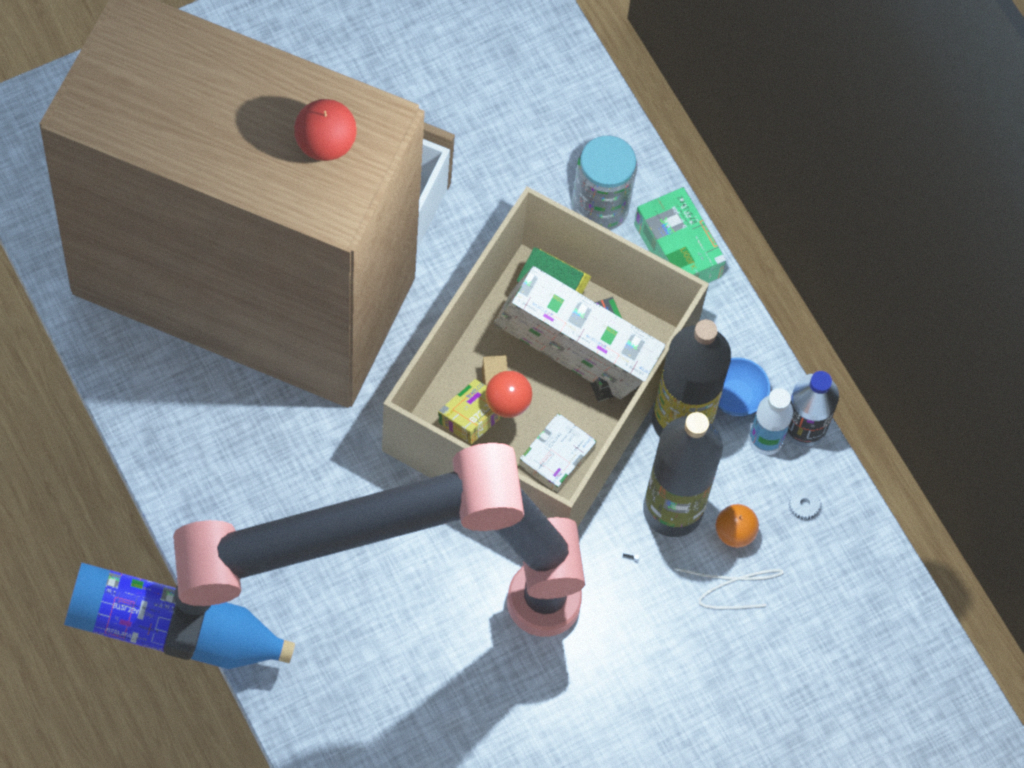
<question>How far off is the box at (468,413) from whoever took this picture? Round it. Say it as you would aloud.</question>
<answer>Four hundred nineteen centimetres</answer>
<question>Checking: how far is pixel (689,152) from my camera right now? Round it. Say it as you would aloud.</question>
<answer>Five hundred twenty-five centimetres</answer>
<question>What's the distance to pixel (749,528) from the camera position? Round it. Say it as you would aloud.</question>
<answer>Four hundred eighteen centimetres</answer>
<question>what is distance of the bottle at (812,408) to the camera
Round it. Say it as you would aloud.</question>
<answer>Four hundred eighteen centimetres</answer>
<question>Checking: how far is the bottle at (812,408) from the box at (468,413)? Round it. Say it as you would aloud.</question>
<answer>Forty-nine centimetres</answer>
<question>What's the depth to pixel (562,574)? Round it. Say it as you would aloud.</question>
<answer>Three hundred ninety-six centimetres</answer>
<question>Say whether pixel (850,162) is located less than 700 centimetres from the camera that shot this.</question>
<answer>Yes</answer>
